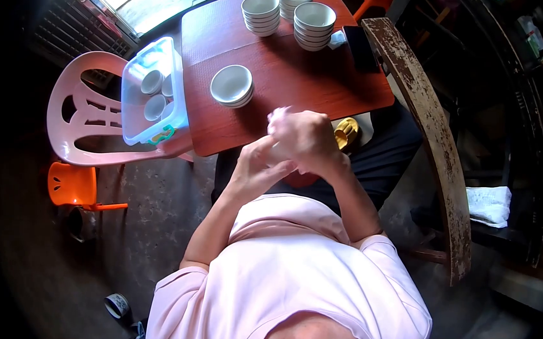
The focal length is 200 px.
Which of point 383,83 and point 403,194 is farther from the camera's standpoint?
point 403,194

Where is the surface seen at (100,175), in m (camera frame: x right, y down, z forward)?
(-1.422, 0.075, 1.169)

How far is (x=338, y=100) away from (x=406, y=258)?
1091mm

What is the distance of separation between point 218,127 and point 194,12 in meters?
0.50

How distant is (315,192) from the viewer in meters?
0.52

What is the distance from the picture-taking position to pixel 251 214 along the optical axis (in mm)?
421

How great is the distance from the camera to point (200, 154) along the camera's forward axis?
51.1 cm

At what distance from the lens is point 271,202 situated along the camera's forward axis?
17.17 inches

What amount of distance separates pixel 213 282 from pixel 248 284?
0.157 feet

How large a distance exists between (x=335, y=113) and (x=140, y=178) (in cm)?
125.8

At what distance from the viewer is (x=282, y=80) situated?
491 millimetres

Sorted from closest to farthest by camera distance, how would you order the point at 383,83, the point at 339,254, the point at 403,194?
1. the point at 339,254
2. the point at 383,83
3. the point at 403,194

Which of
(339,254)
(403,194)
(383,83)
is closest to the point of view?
(339,254)

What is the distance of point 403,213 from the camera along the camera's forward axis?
3.259ft

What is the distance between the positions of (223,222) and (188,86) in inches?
16.85

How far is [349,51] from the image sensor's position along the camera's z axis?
47.1 cm

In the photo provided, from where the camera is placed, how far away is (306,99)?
19.02 inches

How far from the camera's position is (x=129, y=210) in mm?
1116

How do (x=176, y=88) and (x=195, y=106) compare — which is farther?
(x=195, y=106)

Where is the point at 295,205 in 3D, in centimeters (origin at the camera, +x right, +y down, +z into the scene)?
(5.0, 7.8, 41.5)

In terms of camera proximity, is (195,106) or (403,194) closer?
(195,106)

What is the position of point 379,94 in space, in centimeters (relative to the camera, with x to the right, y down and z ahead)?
(30.4, -21.0, 46.6)

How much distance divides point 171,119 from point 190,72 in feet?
0.57
